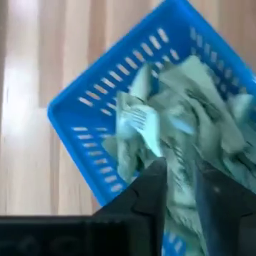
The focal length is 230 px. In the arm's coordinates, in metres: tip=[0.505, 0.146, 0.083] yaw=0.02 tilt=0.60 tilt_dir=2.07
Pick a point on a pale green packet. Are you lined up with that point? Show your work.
Pale green packet: pixel (180, 207)
Going straight down, the gripper lands at: (189, 171)
Offset right in the picture ≈ -0.007 m
Offset up in the picture ≈ -0.020 m
Picture right, in the arm's axes = (cos(yaw), sin(yaw)) = (cos(0.02), sin(0.02)) = (1.000, 0.020)
Picture up, in the arm's axes = (-sin(yaw), cos(yaw)) = (-0.020, 1.000)
Move = offset right × picture right + offset up × picture up = -0.007 × (1.000, 0.020) + (-0.020) × (-0.020, 1.000) = (-0.007, -0.020) m
New position = tip + move = (0.505, 0.146) + (-0.007, -0.020) = (0.498, 0.126) m
Distance to move = √((-0.007)² + (-0.020)²) = 0.021 m
Lined up (within 0.02 m)? 0.021 ≥ 0.02, so no
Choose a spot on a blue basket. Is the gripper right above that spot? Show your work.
Blue basket: pixel (74, 107)
Going straight down, the gripper lands at: (189, 171)
Offset right in the picture ≈ -0.077 m
Offset up in the picture ≈ 0.044 m
Picture right, in the arm's axes = (cos(yaw), sin(yaw)) = (cos(0.02), sin(0.02)) = (1.000, 0.020)
Picture up, in the arm's axes = (-sin(yaw), cos(yaw)) = (-0.020, 1.000)
Move = offset right × picture right + offset up × picture up = -0.077 × (1.000, 0.020) + 0.044 × (-0.020, 1.000) = (-0.078, 0.042) m
New position = tip + move = (0.505, 0.146) + (-0.078, 0.042) = (0.427, 0.188) m
Distance to move = √((-0.078)² + 0.042²) = 0.089 m
Lined up (within 0.02 m)? 0.089 ≥ 0.02, so no
